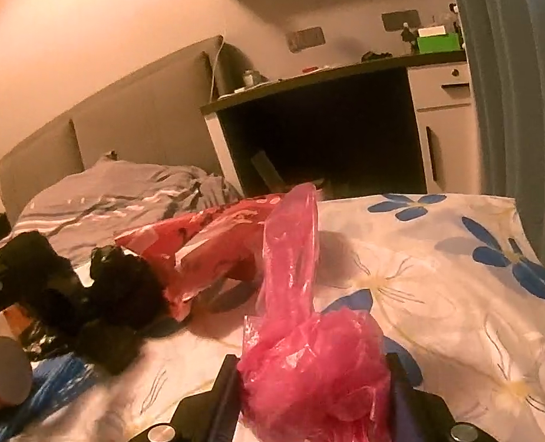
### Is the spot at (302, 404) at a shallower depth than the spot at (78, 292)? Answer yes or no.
yes

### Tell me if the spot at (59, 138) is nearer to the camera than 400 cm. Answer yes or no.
yes

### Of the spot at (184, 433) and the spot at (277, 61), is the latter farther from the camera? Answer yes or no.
yes

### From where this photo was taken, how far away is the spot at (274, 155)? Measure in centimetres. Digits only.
162.1

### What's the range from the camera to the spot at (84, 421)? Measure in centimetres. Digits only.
17.7

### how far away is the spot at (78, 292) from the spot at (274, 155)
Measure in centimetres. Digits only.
143.6

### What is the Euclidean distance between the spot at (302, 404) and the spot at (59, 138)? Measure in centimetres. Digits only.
222.9

